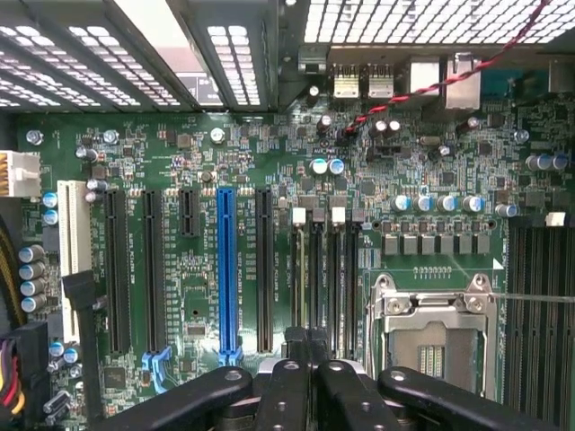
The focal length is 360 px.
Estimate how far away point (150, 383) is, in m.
0.20
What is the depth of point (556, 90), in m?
0.17
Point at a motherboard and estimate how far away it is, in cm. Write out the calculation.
Location: (225, 229)
Edges: (41, 272), (512, 253)
Apparent size = sqrt((512 - 41)^2 + (272 - 253)^2) = 471 px
Actual size: about 26.8 cm
Distance from the camera = focal length * actual size / apparent size = 360 * 26.8 / 471 = 20.5 cm
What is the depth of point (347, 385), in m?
0.09
